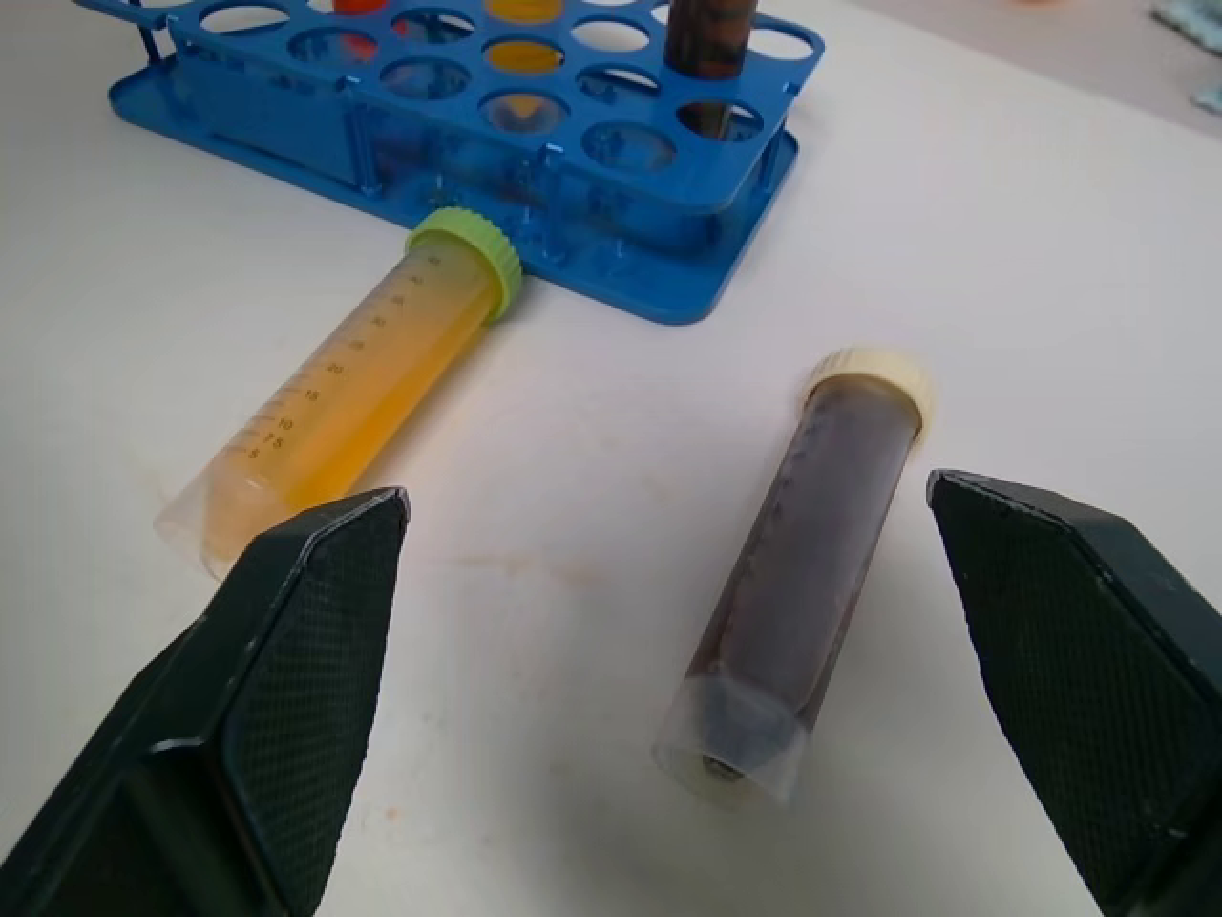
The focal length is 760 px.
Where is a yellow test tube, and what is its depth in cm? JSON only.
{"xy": [302, 449], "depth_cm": 17.8}
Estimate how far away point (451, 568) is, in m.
0.18
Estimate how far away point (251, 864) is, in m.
0.06
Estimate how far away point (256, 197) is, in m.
0.27
